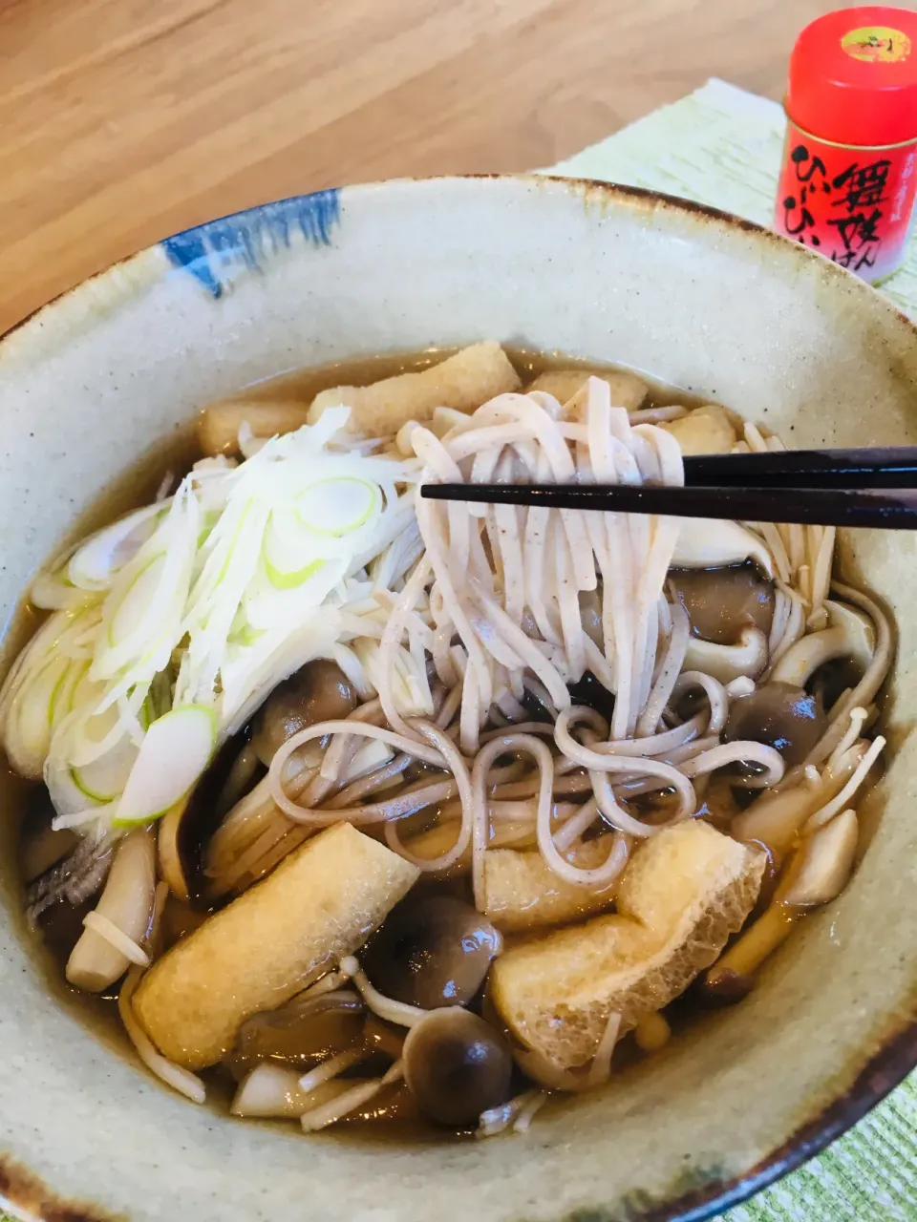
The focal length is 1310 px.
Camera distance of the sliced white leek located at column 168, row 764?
That's 25cm.
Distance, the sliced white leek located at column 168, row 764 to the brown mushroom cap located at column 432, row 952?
About 6cm apart.
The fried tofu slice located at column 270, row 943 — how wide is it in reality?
Something like 2cm.
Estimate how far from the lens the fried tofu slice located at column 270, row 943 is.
Estimated at 23cm.
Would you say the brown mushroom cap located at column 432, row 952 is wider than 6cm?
Nope
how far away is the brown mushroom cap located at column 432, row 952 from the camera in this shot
Depth: 24cm.
